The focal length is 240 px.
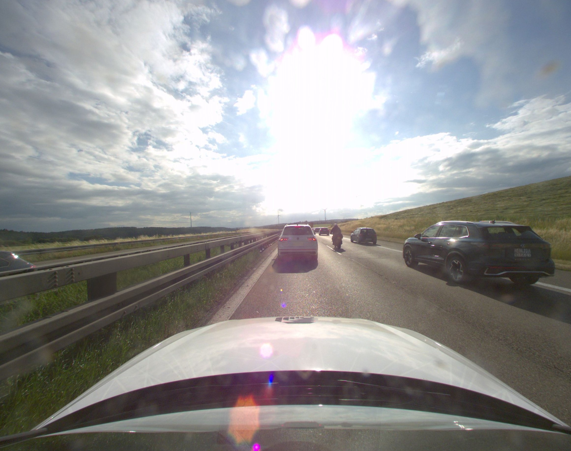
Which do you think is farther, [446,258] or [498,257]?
[446,258]

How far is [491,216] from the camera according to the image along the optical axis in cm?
3056

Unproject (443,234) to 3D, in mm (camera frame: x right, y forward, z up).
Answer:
(4746, 7006, -270)

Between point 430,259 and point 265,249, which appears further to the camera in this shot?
point 265,249

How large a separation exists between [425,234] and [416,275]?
1685 millimetres

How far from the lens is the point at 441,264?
6.74 m

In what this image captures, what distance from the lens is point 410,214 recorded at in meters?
72.8

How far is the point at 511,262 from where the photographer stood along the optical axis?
16.6 ft

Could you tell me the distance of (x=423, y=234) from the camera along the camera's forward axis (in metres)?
7.81

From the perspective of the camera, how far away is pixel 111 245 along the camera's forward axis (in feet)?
70.5

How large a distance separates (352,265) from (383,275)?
192cm

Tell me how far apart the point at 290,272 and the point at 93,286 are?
17.4 ft

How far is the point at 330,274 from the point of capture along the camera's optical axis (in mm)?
7403

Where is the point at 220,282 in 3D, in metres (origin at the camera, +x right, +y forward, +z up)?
(-1.60, 5.94, -1.40)

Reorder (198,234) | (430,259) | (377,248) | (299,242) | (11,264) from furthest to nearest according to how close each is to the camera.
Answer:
(198,234) > (377,248) > (299,242) > (430,259) > (11,264)

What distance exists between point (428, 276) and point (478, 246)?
71.3 inches

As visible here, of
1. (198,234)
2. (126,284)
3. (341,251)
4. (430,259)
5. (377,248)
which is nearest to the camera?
(126,284)

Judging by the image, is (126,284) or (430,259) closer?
(126,284)

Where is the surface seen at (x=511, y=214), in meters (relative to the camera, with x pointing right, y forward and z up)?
(31.64, 32.47, 1.52)

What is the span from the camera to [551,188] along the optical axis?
46.8 m

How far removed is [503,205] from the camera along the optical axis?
42.4 metres

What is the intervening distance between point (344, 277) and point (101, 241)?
22142 mm

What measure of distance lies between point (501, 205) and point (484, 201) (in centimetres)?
1748
